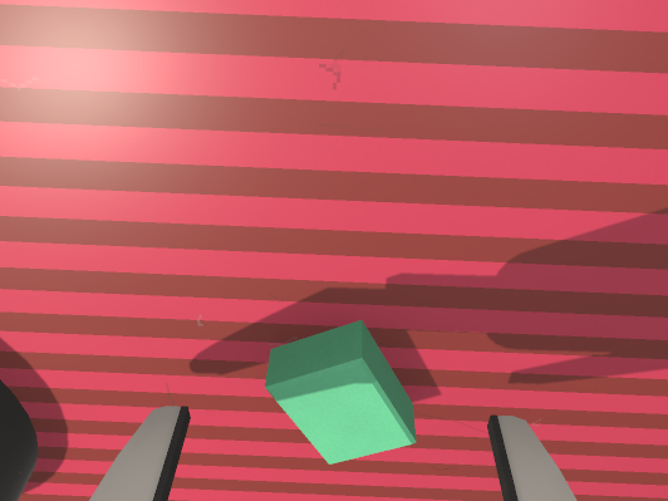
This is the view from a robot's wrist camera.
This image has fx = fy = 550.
Point (355, 229) sits 5 in from the camera.
Of the block at (342, 393) and point (494, 62), the more distant from the viewpoint is the block at (342, 393).
The z-distance from the camera to point (527, 232) is 5 in.
The block at (342, 393) and point (535, 211) are 2 in apart.
Point (253, 131) lies at roughly 4 in from the camera.
